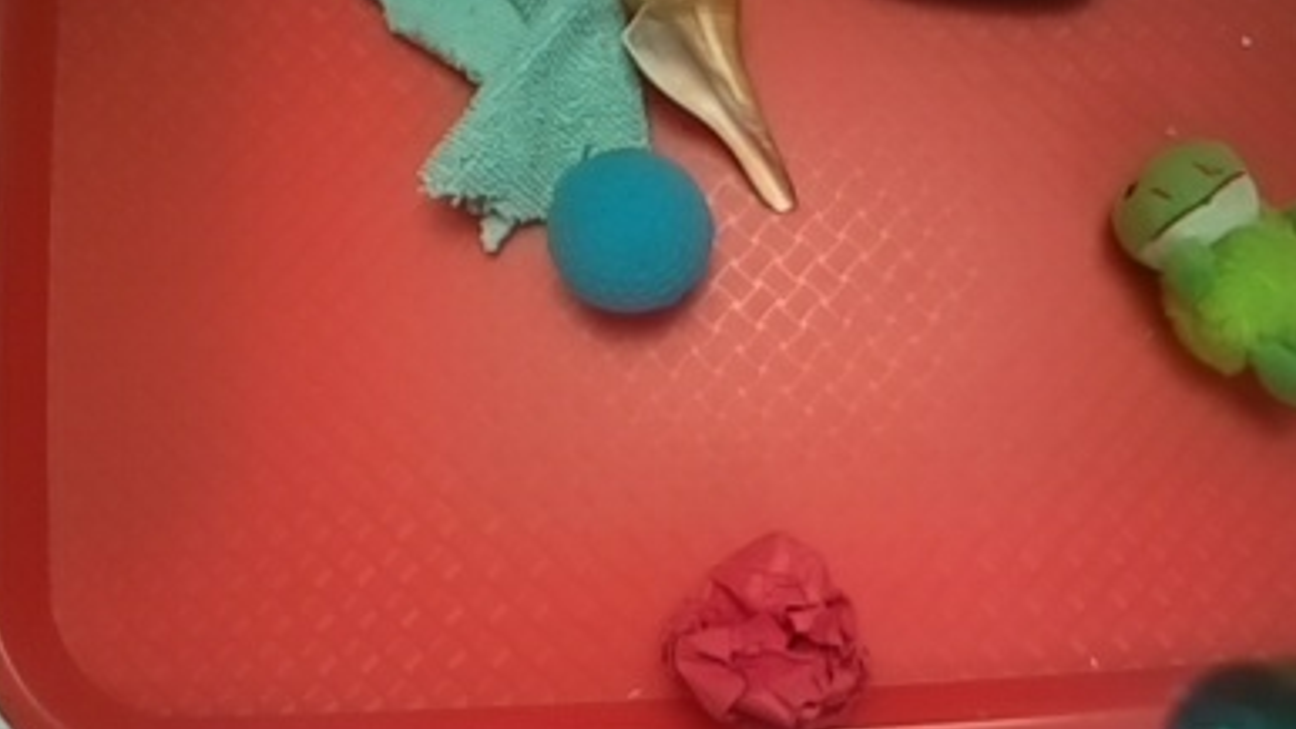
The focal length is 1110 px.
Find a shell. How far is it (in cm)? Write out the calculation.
Location: (700, 55)
Opposite edges: (645, 76), (738, 50)
Size in pixels = √((738 − 645)² + (76 − 50)²) = 97 px
Physical size ≈ 2.5 cm
Distance = focal length × physical size ÷ size in pixels = 1110 × 2.5 ÷ 97 = 28.6 cm
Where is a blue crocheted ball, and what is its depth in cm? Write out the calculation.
Location: (632, 240)
Opposite edges: (631, 149), (631, 317)
Size in pixels = 317 − 149 = 168 px
Physical size ≈ 4.0 cm
Distance = focal length × physical size ÷ size in pixels = 1110 × 4.0 ÷ 168 = 26.4 cm
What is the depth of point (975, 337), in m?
0.294
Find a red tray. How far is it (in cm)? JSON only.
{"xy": [250, 525], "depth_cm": 28.4}
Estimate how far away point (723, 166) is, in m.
0.294
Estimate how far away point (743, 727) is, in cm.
26.8
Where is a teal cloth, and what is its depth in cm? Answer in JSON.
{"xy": [488, 5], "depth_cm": 29.3}
